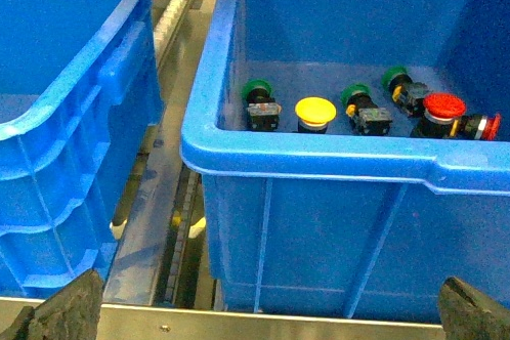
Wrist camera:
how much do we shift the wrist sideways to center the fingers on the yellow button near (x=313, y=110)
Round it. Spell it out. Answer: Right: eight centimetres.
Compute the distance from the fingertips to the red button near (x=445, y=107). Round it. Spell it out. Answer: Forty-four centimetres.
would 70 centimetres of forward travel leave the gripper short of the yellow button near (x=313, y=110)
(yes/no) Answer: No.
